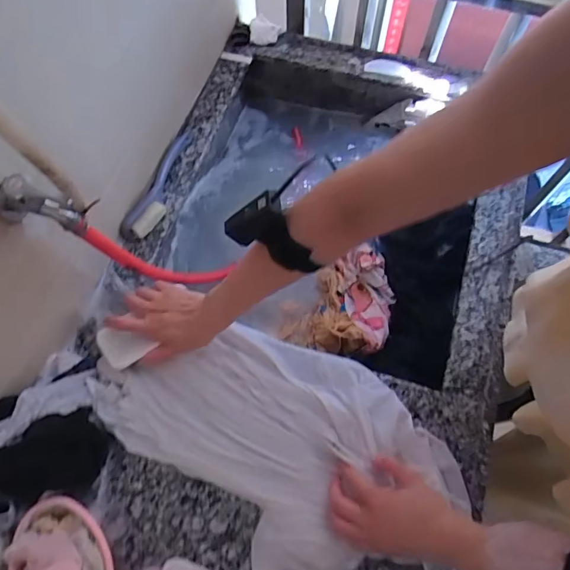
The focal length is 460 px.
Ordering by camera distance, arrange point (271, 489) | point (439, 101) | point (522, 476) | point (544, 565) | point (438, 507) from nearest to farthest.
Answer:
point (544, 565), point (438, 507), point (271, 489), point (522, 476), point (439, 101)

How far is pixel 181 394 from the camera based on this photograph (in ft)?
2.056

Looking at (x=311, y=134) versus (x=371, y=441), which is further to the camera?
(x=311, y=134)

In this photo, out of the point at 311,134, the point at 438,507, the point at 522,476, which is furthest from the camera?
the point at 311,134

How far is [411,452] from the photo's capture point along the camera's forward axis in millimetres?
589

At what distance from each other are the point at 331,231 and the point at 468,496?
0.384m

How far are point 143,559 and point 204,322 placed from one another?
0.967 ft

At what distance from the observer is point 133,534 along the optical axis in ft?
1.872

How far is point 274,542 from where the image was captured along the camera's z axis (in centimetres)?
55.4

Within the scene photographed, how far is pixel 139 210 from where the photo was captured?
2.344 feet

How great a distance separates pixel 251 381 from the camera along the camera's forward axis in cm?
63.9

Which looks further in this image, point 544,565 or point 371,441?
point 371,441

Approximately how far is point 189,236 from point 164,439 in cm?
41.8

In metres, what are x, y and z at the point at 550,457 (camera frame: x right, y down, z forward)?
(0.338, 0.219, 0.587)

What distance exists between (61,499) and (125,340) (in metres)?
0.198

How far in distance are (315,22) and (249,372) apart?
3.218 feet

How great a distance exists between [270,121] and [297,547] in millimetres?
828

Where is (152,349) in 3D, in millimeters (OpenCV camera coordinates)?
(-177, 86, 616)

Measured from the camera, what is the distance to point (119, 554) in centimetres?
55.9

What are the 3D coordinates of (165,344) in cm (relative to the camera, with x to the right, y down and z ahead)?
(-16.1, 8.0, 61.6)

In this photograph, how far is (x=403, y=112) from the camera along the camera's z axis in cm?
92.1

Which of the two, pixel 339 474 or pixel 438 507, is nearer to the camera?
pixel 438 507

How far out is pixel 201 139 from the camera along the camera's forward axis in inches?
32.43
